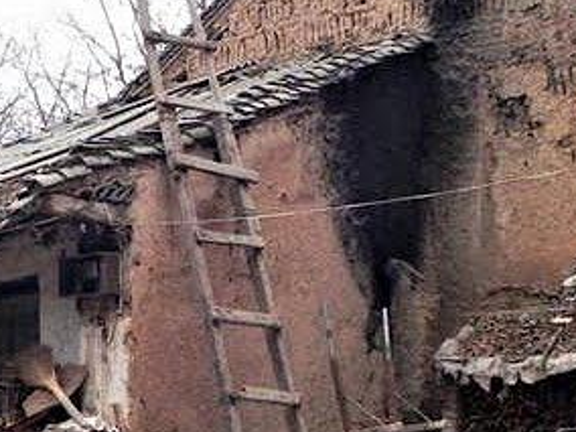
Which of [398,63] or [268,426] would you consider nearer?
[268,426]

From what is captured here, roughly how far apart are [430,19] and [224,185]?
3.65m

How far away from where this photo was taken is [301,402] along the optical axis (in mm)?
8558

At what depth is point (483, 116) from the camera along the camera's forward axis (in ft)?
37.1

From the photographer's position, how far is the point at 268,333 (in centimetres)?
846

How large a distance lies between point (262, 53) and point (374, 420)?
4987 millimetres

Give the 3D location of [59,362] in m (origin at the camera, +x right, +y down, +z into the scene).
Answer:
(-1.83, 1.17, 8.29)

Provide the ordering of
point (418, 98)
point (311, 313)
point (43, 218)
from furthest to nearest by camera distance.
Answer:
1. point (418, 98)
2. point (311, 313)
3. point (43, 218)

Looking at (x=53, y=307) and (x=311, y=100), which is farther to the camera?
(x=311, y=100)

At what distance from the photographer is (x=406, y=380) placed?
1074cm

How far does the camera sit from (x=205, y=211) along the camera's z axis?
8830 millimetres

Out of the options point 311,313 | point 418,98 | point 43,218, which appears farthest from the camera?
point 418,98

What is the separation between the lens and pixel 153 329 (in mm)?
8070

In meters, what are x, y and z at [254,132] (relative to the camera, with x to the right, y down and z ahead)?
(-0.30, -0.74, 9.46)

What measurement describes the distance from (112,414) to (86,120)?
16.7ft

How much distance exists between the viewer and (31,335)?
354 inches

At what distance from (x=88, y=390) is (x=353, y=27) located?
5.70 meters

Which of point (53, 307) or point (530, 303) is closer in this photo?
point (53, 307)

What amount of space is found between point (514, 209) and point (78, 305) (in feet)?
16.1

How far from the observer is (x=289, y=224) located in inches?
382

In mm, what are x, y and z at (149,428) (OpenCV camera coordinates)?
(-1045, 1608, 7836)

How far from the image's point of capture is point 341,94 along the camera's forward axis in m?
10.4

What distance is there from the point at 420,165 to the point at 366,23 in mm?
1728
